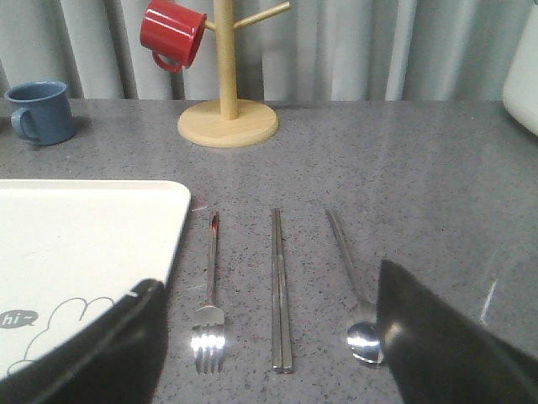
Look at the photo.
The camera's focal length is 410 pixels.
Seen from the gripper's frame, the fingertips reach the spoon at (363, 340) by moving 6.8 centimeters to the right, 14.2 centimeters down and 15.5 centimeters forward.
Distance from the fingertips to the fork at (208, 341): 21.5 centimeters.
